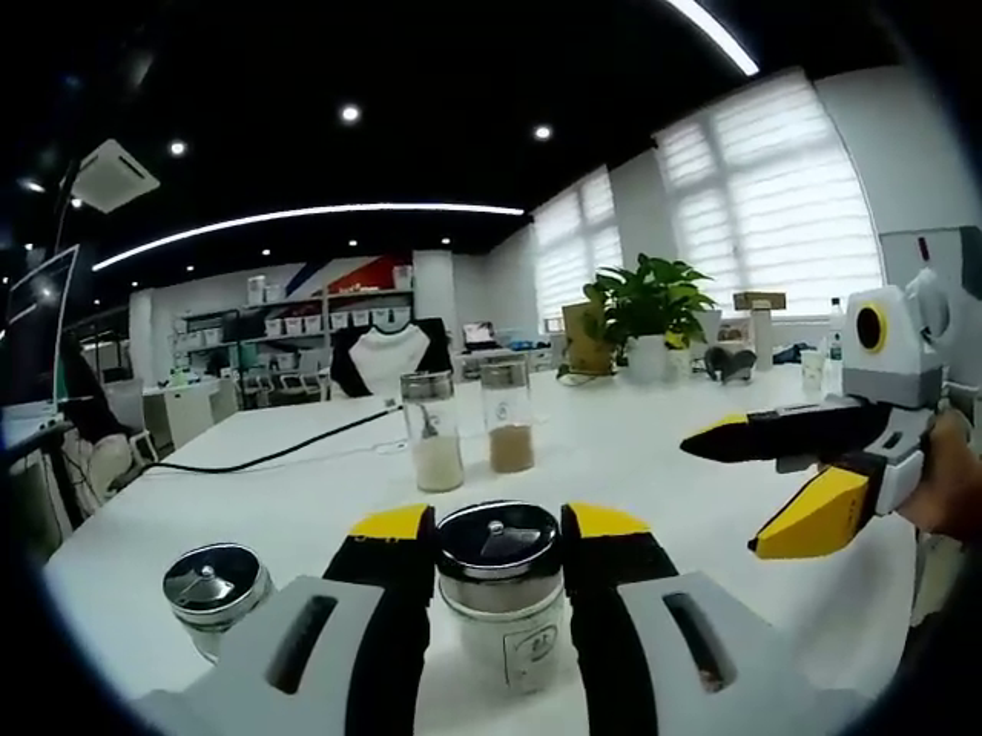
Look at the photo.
Check whether the width of the seasoning bottle near (x=427, y=405) is under 3 cm.
(A) No
(B) Yes

A

Who's closer to the camera, the lid near (x=496, y=540) or the potted plant near (x=649, y=302)?
(A) the potted plant
(B) the lid

B

